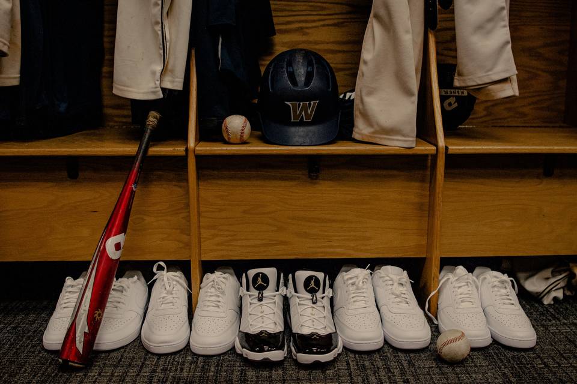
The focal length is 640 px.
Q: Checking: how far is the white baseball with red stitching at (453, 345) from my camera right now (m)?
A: 1.40 metres
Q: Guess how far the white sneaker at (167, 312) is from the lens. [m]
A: 1.49 metres
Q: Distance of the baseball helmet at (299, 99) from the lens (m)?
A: 1.54 metres
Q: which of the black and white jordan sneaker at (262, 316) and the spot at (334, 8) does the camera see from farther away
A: the spot at (334, 8)
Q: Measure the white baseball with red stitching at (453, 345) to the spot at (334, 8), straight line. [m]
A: 1.00 metres
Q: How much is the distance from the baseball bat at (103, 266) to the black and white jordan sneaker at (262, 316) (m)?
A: 0.37 metres
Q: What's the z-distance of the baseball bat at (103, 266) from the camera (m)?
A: 1.41 metres
